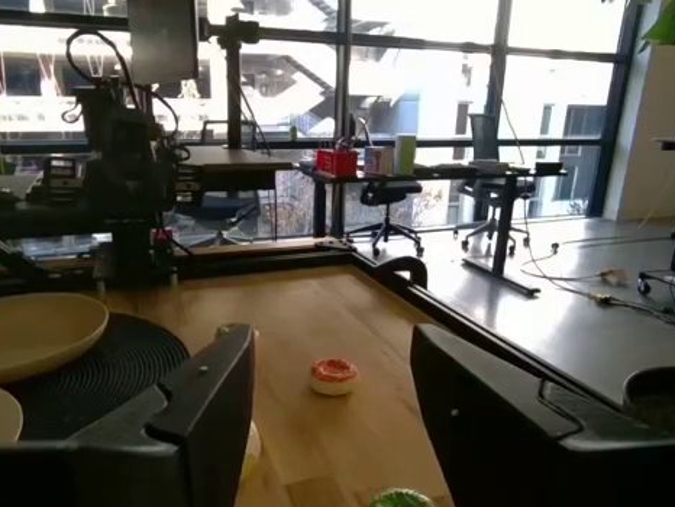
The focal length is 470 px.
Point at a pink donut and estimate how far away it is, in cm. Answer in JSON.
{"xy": [332, 378], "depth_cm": 44.7}
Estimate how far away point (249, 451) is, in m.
0.337
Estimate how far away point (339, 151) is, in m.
2.719
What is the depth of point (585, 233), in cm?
461.0
